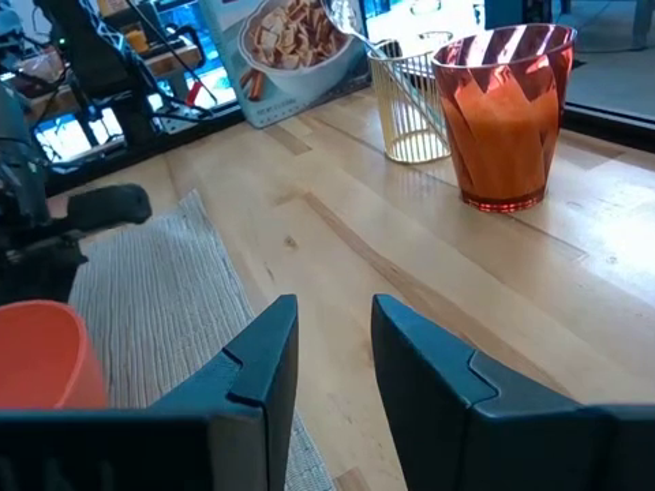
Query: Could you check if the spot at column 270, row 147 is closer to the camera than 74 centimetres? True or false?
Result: true
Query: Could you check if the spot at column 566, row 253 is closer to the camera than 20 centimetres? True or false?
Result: false
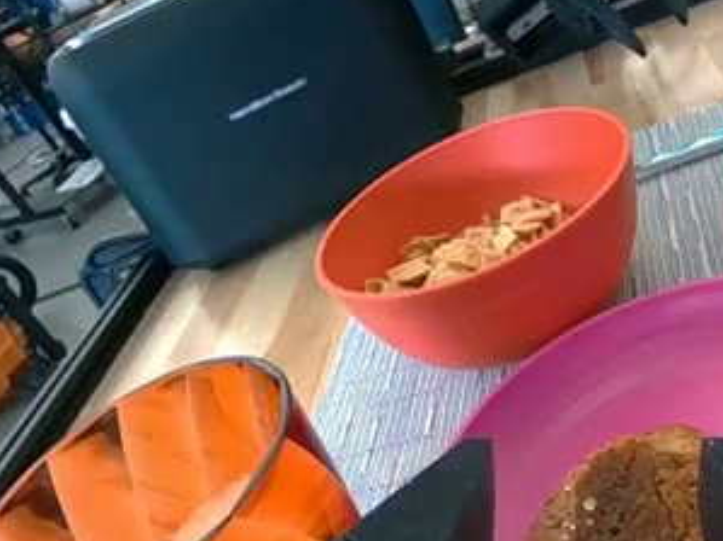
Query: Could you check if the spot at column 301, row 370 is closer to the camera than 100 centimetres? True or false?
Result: true
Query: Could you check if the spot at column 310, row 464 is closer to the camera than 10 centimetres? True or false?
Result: false
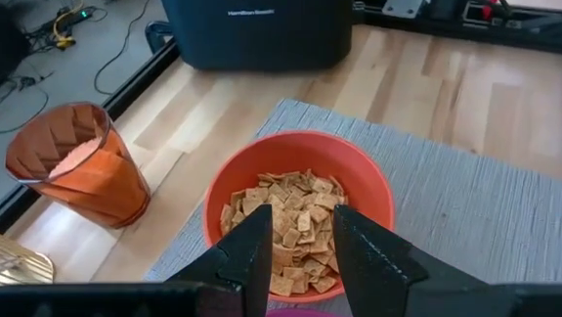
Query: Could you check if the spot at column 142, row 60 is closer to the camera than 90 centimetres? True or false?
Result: false
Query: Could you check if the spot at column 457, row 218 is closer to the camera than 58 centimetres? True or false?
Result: true
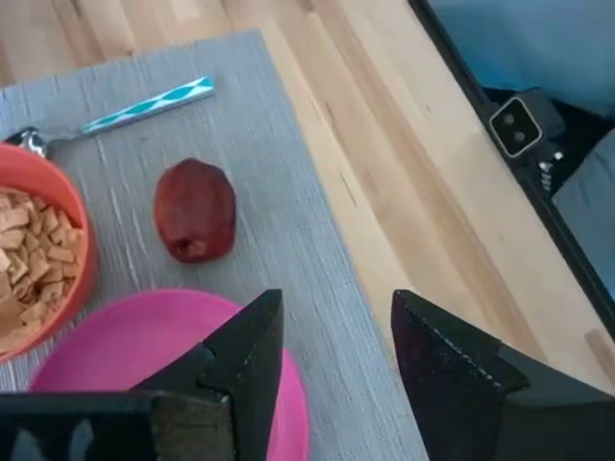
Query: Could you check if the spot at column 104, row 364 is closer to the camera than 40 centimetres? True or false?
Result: true
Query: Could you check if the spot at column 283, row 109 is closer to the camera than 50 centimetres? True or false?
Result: true
